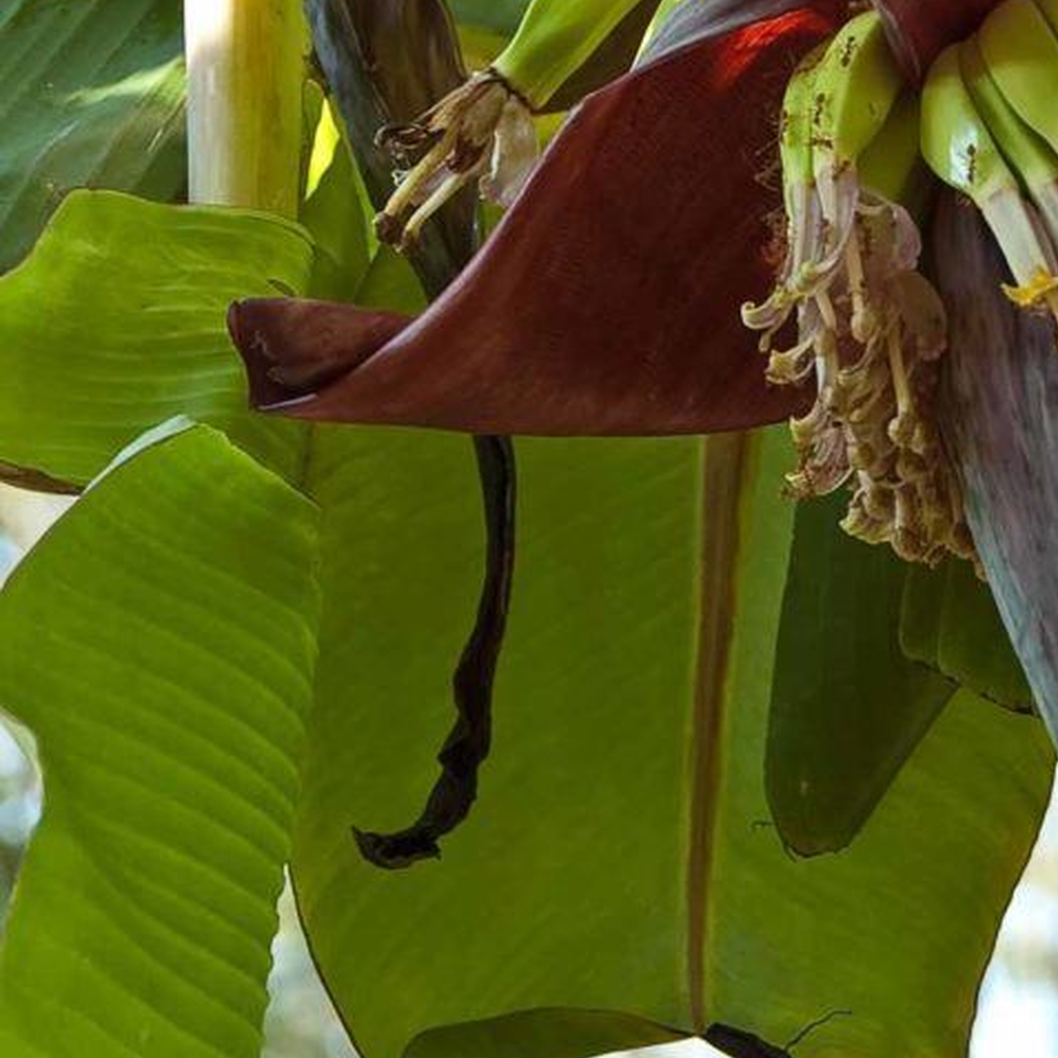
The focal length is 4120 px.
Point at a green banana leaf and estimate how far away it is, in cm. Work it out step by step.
Location: (626, 788)
Edges: (313, 484), (963, 1043)
Apparent size = √((963 − 313)² + (1043 − 484)²) = 857 px
Actual size ≈ 24.9 cm
Distance from the camera = focal length × actual size ÷ apparent size = 4120 × 24.9 ÷ 857 = 119.7 cm
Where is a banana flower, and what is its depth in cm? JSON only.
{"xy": [1032, 169], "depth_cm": 89.8}
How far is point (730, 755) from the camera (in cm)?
120.3
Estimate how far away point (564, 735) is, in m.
1.199
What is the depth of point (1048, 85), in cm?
90.6
